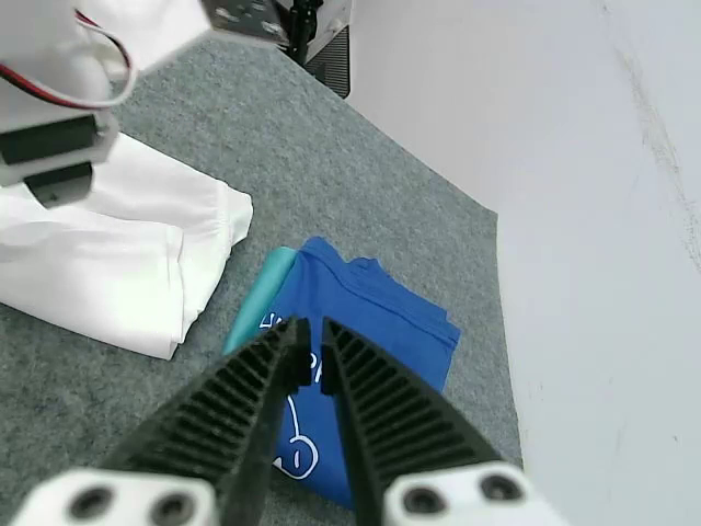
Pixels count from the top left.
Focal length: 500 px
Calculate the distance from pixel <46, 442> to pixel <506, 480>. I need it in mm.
265 millimetres
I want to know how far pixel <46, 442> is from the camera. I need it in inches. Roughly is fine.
10 inches
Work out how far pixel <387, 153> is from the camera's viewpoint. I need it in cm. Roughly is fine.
60 centimetres
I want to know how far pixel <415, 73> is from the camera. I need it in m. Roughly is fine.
1.12 metres
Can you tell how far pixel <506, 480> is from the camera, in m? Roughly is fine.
0.08 metres
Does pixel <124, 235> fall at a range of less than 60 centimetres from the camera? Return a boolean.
true
